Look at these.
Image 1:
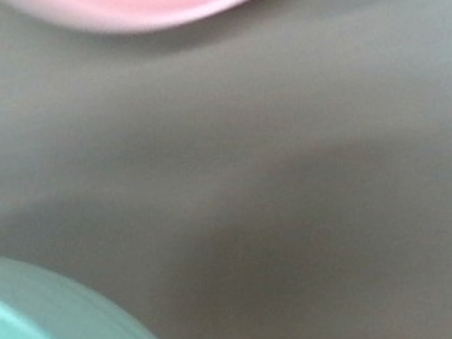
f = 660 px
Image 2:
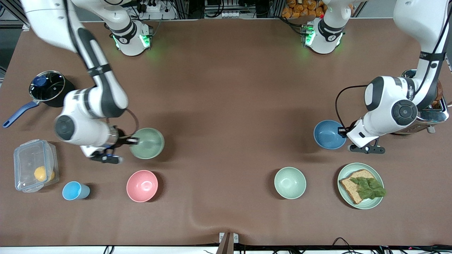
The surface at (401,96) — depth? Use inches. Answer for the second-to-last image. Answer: Approximately 9.0 inches
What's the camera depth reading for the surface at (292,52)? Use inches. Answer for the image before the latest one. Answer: Approximately 9.3 inches
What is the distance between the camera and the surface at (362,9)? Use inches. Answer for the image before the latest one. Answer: Approximately 9.0 inches
